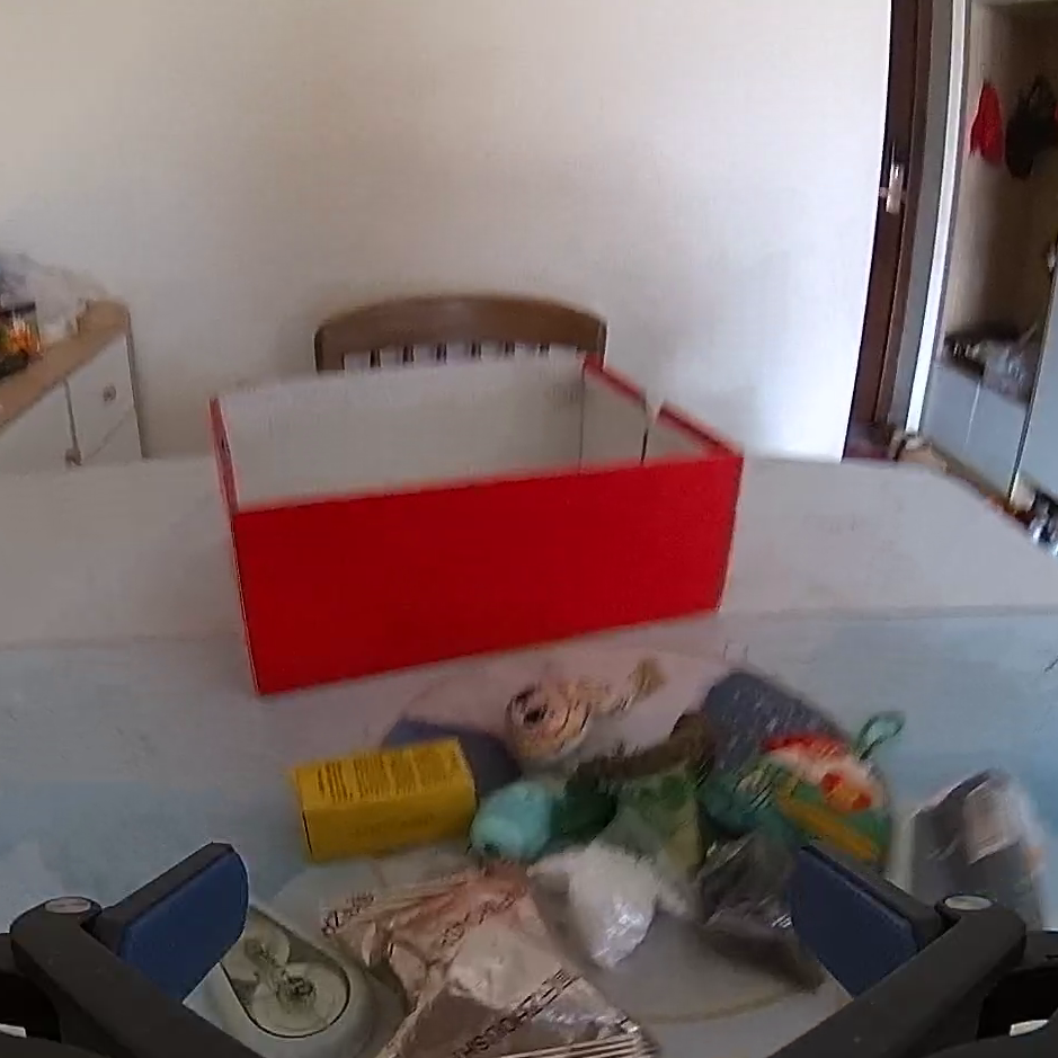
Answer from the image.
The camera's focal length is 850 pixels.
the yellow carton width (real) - 41 mm
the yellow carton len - 71 mm
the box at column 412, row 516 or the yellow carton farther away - The box
